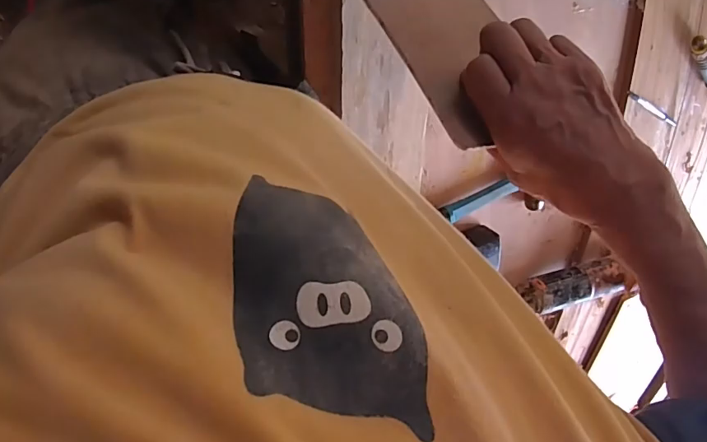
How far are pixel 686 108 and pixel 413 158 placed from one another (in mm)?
484

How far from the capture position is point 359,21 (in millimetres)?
407

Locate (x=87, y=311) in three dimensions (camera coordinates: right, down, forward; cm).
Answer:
(-9.2, 3.2, 15.8)

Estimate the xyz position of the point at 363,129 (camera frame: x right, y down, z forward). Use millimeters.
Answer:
(10, -85, 465)

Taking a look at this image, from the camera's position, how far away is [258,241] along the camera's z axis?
192 mm

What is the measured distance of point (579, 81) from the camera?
0.284 metres

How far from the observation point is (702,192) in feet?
2.592

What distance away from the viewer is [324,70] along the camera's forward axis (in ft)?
1.406

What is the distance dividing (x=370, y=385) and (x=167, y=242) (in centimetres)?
9.6

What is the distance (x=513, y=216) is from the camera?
2.027ft

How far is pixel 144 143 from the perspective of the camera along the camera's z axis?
0.234 meters

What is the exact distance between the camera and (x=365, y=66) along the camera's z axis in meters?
0.432

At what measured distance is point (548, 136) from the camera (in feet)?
0.927

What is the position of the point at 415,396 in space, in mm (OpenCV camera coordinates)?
(22, 61, 169)
